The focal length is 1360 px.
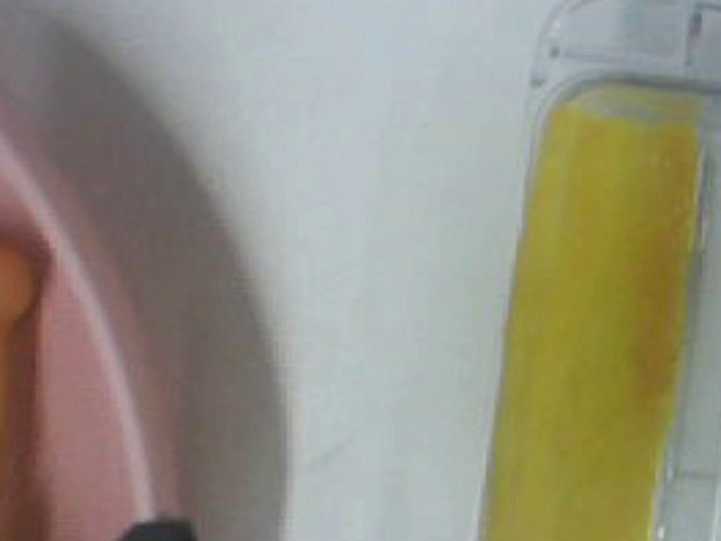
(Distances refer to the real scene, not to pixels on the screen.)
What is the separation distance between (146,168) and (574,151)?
3.63 inches

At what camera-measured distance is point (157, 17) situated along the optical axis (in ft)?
0.78

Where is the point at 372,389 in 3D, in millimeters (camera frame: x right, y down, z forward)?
(2, 21, 239)

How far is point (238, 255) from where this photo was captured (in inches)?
9.46

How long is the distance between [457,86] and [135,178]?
0.06m

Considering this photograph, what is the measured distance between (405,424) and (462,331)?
1.9cm

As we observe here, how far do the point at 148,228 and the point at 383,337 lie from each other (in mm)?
45

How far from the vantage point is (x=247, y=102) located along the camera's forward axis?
23.7 centimetres

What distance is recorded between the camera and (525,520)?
0.18 m

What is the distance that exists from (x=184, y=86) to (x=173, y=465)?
0.07 meters

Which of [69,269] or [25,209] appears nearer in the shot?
[69,269]

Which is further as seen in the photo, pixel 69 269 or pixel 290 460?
pixel 290 460

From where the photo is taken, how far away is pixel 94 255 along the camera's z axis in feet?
0.71

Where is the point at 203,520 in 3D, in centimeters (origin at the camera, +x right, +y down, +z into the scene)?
(-2.8, 4.4, 24.7)

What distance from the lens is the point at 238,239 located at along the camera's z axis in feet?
0.79

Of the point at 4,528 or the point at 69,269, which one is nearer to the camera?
the point at 69,269

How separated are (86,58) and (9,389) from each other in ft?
0.19

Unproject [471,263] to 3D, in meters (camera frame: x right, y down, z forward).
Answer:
(0.019, -0.001, 0.233)

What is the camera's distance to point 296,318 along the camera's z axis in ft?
0.79

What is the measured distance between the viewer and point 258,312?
0.24 m

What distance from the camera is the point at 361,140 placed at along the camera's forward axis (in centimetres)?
23.4
